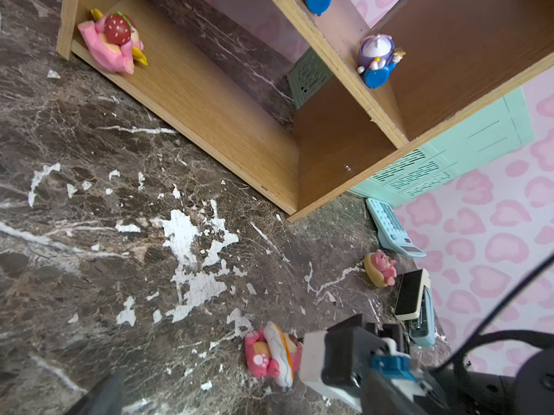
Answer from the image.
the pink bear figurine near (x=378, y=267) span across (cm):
4.9
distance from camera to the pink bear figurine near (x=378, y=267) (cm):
47.0
